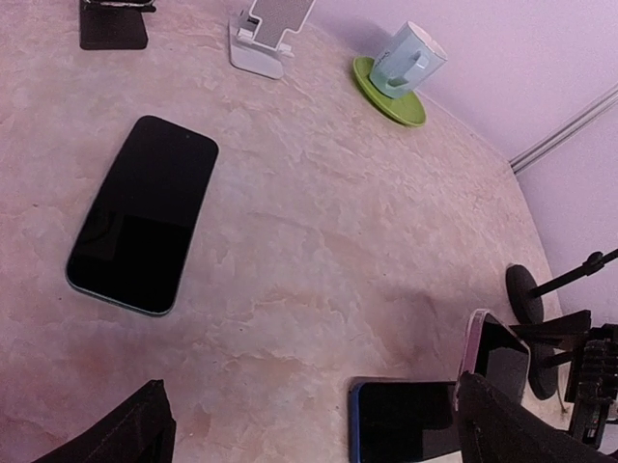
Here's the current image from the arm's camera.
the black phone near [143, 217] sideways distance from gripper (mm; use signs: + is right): -109
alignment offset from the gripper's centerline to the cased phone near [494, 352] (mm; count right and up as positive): [138, -92]
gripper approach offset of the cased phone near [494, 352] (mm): 95
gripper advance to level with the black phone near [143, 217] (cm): 12.5
